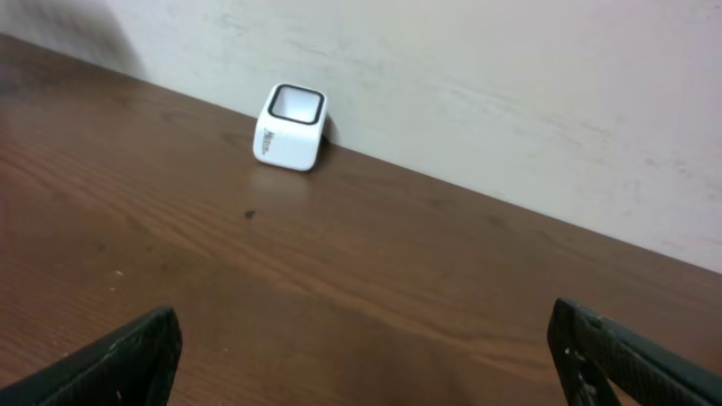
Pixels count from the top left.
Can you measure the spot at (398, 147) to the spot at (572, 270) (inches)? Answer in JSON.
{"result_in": 12.0}
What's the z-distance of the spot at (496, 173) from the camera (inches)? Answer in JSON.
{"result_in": 22.7}
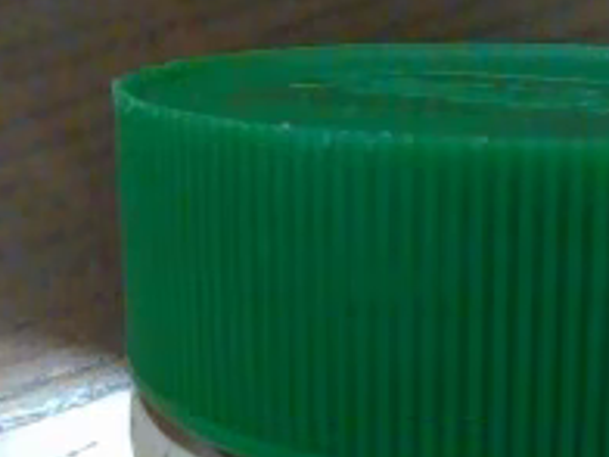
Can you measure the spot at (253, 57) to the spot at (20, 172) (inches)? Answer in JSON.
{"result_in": 1.2}
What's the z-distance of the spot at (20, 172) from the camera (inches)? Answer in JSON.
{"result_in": 4.6}
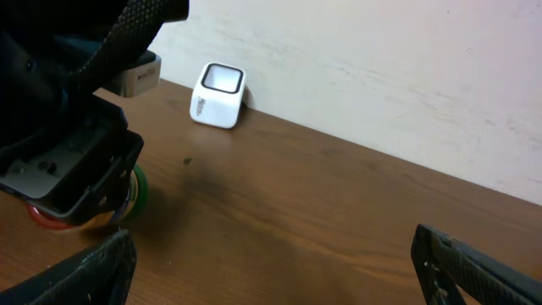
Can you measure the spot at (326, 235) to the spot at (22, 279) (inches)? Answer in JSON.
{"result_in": 11.8}
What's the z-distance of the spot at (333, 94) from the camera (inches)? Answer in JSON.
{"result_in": 22.3}
